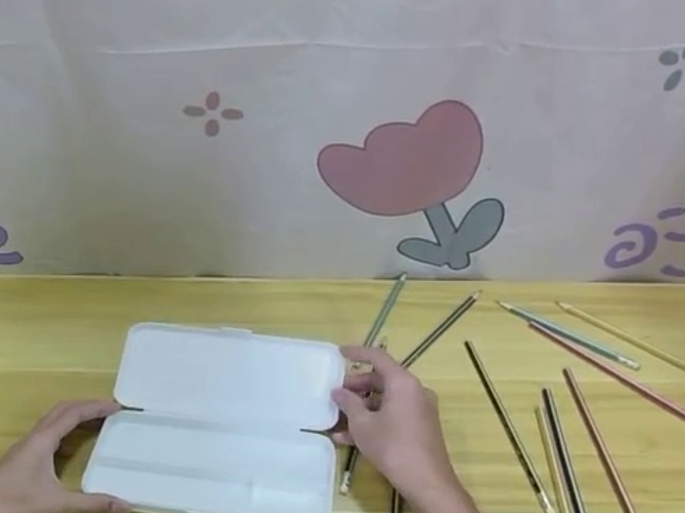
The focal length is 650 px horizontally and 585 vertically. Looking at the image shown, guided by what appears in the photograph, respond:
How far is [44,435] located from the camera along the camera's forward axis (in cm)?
46.9

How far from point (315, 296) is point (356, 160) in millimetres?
180

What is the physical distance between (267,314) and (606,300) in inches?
14.11

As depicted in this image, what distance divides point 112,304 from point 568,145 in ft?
1.56

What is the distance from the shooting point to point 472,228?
2.248 ft

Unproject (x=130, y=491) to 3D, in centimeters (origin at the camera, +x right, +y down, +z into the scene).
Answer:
(-16.9, 21.0, 49.4)

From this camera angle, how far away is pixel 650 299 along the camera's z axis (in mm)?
728

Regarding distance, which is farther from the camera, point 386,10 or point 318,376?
point 318,376

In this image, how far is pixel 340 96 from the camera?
0.55 m

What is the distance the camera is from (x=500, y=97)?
56.9 centimetres

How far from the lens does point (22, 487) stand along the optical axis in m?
0.43

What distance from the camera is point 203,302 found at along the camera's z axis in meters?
0.67

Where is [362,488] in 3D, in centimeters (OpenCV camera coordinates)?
(1.6, 21.4, 53.4)

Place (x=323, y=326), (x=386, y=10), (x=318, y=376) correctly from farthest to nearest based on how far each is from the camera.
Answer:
(x=323, y=326)
(x=318, y=376)
(x=386, y=10)

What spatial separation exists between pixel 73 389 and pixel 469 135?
0.44m

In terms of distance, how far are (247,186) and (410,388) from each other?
25.7cm

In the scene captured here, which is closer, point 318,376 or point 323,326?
point 318,376

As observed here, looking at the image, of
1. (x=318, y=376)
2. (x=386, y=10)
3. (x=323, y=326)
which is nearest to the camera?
(x=386, y=10)

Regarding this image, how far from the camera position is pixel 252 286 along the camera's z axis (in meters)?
0.70

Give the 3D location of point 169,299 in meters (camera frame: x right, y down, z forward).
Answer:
(-0.185, 0.051, 0.673)

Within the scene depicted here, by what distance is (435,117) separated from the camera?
0.58 meters

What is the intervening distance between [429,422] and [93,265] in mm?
394
